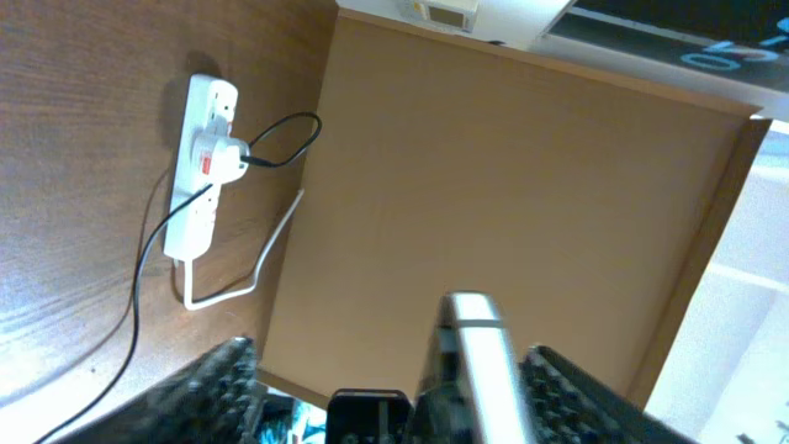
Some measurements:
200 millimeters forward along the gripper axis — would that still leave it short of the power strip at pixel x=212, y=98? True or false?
true
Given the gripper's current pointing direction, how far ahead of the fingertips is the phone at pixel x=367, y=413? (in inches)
2.6
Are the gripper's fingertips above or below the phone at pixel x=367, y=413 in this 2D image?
above
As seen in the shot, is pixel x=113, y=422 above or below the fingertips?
below
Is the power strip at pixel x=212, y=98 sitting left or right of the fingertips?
left
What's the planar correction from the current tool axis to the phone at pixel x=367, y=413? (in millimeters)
left by 13, then down by 102
